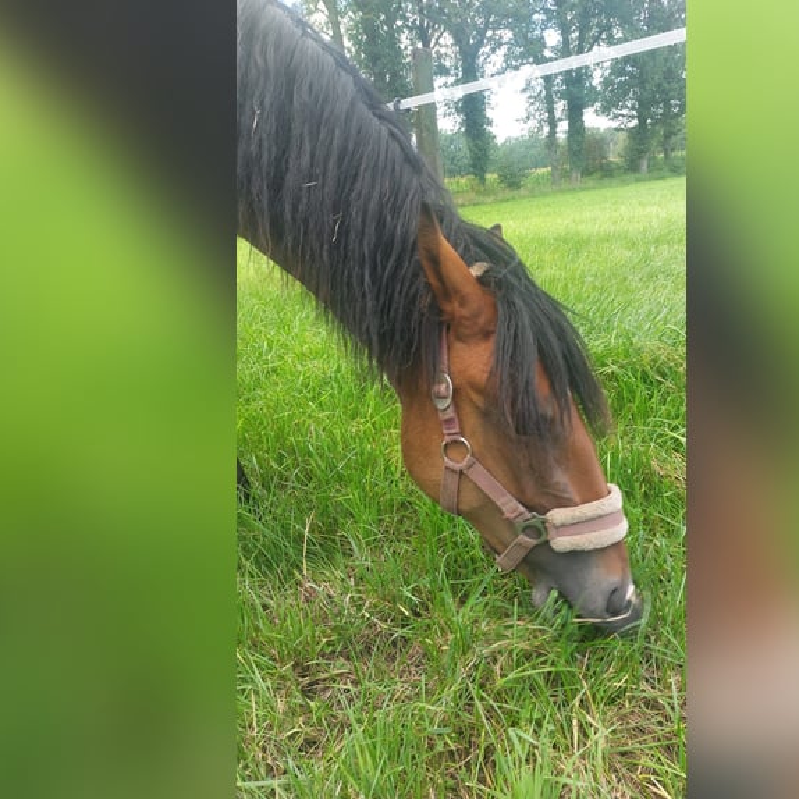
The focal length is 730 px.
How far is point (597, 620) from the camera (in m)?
4.63
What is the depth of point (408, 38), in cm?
458.9
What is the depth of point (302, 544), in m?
5.21
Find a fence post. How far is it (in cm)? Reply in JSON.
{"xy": [426, 112], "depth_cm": 463.2}
